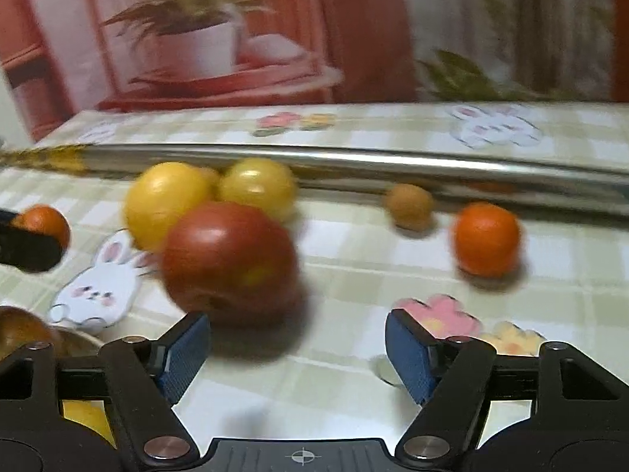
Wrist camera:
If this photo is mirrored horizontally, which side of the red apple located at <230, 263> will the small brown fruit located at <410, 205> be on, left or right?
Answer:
left
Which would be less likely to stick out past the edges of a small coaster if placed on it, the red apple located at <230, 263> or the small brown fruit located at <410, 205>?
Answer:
the small brown fruit
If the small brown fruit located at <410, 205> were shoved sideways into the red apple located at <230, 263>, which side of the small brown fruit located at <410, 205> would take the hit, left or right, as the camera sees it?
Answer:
left
